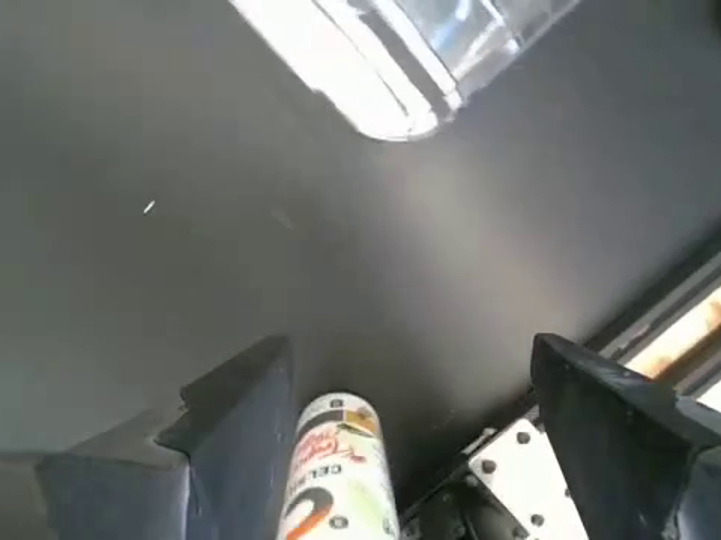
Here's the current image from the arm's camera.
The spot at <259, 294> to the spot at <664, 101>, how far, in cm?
Roughly 29.4 centimeters.
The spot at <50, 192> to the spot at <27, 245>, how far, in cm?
Roughly 3.7 centimeters.
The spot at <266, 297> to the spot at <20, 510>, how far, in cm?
Roughly 28.9 centimeters.
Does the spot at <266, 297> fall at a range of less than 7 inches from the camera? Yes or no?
no
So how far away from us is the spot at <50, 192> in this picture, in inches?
About 12.0 inches.
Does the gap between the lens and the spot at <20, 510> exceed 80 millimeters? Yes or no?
no
